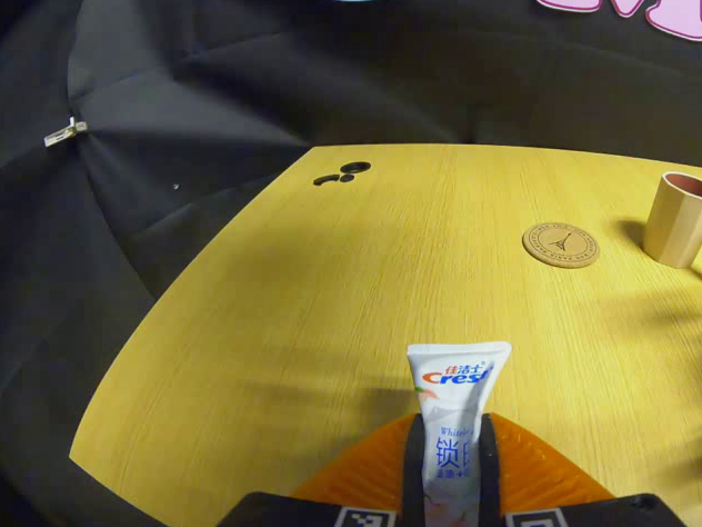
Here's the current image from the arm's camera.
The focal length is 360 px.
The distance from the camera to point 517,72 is 19.3 in.
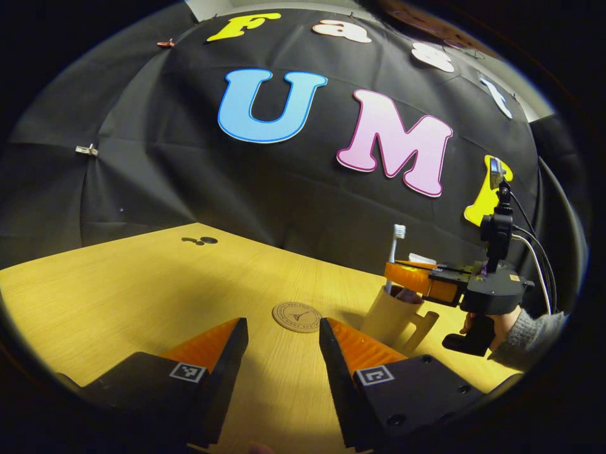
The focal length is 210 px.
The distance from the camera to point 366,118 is 19.5 in.
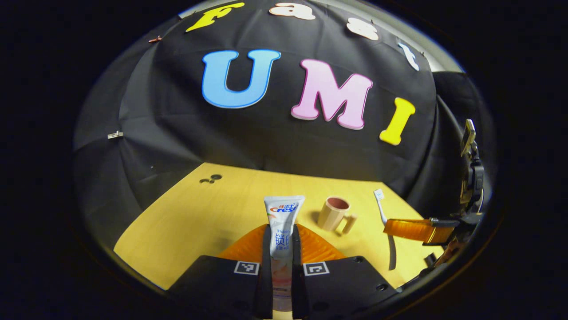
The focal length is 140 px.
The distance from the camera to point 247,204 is 18.9 in.
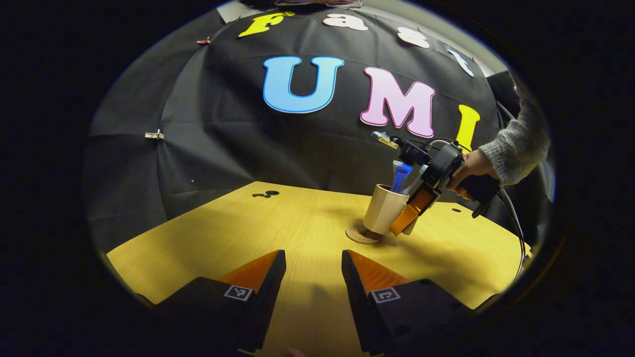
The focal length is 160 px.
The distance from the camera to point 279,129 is 23.5 in.
